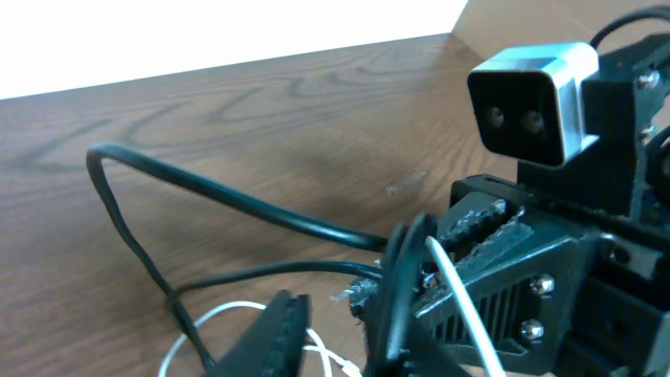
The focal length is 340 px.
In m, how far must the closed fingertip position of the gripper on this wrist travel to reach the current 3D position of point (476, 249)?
0.062

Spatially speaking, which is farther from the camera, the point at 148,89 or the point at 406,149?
the point at 406,149

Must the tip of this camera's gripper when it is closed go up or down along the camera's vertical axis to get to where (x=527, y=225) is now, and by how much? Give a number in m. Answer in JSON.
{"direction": "up", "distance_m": 0.019}

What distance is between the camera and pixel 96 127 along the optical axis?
383mm

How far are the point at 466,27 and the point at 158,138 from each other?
772mm

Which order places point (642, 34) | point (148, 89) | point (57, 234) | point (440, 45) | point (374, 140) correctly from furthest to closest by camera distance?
point (440, 45) → point (642, 34) → point (374, 140) → point (148, 89) → point (57, 234)

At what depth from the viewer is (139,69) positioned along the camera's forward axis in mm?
442

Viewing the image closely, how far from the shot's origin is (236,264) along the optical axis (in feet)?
1.100

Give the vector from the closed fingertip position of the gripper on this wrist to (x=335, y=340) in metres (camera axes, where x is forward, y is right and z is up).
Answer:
(0.224, -0.001, -0.110)

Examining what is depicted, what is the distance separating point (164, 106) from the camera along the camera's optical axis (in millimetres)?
433

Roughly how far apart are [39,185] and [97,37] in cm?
18.2

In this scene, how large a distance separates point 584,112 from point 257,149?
37.2 centimetres

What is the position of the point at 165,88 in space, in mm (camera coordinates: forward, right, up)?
(453, -230, 134)

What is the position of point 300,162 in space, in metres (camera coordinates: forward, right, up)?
(0.444, -0.047, 0.034)

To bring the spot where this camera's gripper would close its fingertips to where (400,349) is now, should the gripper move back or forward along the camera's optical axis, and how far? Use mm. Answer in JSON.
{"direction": "back", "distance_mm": 29}

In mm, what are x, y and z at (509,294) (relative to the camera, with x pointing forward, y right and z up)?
(125, 64, -39)

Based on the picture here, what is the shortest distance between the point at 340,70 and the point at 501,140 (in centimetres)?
51.3

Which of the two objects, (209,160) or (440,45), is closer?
(209,160)

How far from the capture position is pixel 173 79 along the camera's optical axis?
0.467m

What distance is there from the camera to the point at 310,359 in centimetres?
30.2

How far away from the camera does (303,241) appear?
37.4 centimetres

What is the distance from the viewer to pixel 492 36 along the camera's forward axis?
80.0cm

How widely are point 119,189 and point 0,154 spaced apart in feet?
0.374

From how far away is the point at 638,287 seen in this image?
119mm

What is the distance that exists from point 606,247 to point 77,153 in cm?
44.4

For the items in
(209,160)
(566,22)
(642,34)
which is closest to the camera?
(209,160)

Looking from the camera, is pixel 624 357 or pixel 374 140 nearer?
pixel 624 357
